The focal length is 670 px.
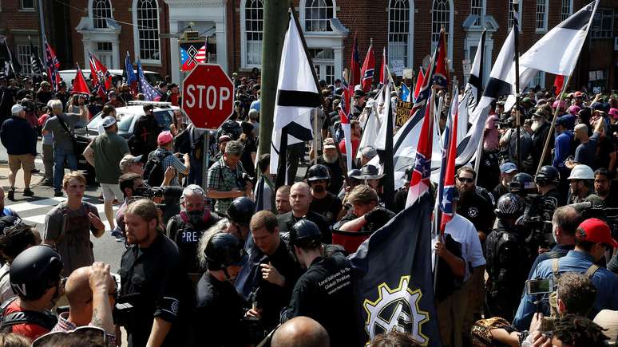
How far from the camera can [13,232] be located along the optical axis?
481 centimetres

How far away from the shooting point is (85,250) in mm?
6641

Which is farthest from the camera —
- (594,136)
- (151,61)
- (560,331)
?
(151,61)

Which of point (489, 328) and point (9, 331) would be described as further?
point (489, 328)

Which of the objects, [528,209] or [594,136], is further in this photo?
[594,136]

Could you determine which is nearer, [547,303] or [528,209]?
[547,303]

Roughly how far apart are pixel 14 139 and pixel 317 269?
10.9 metres

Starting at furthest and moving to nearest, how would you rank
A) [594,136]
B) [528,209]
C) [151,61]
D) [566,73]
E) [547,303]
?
[151,61], [594,136], [566,73], [528,209], [547,303]

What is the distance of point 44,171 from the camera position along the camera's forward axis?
1648 cm

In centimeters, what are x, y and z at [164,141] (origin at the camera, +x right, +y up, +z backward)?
(-202, 45, -935)

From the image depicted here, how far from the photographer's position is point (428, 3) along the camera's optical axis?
30688 millimetres

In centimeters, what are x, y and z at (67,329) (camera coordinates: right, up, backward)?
(-127, -82, -352)

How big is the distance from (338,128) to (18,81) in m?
18.6

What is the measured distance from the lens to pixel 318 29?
29.5 meters

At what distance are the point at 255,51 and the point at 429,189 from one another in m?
26.8

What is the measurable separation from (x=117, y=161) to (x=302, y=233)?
7.26 metres

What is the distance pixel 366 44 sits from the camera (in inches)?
1128

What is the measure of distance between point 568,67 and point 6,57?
31.9 metres

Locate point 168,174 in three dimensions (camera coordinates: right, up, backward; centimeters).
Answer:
(-186, -1, -879)

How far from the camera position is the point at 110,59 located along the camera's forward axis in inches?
1384

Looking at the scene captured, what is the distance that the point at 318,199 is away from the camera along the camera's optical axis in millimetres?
7004

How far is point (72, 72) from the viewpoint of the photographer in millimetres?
29203

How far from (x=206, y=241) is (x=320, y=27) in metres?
25.3
